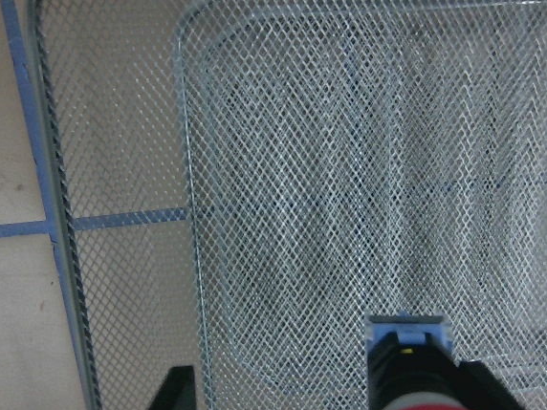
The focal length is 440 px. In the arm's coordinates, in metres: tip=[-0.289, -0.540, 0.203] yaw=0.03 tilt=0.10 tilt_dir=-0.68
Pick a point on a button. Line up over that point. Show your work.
Button: at (419, 396)
Going straight down, the gripper lands at: (289, 258)
Gap right in the image ≈ 0.030 m
Gap up in the image ≈ 0.000 m
Image right, in the arm's axes = (cos(yaw), sin(yaw)) = (cos(0.03), sin(0.03)) = (1.000, 0.030)
Image up, in the arm's axes = (-sin(yaw), cos(yaw)) = (-0.030, 1.000)
Move = gap right × image right + gap up × image up = 0.030 × (1.000, 0.030) + 0.000 × (-0.030, 1.000) = (0.030, 0.001) m
Goal = tip + move = (-0.289, -0.540) + (0.030, 0.001) = (-0.259, -0.539) m
Length of the move = √(0.030² + 0.001²) = 0.030 m
Lined up to begin with (within 0.02 m)? 0.030 ≥ 0.02, so no
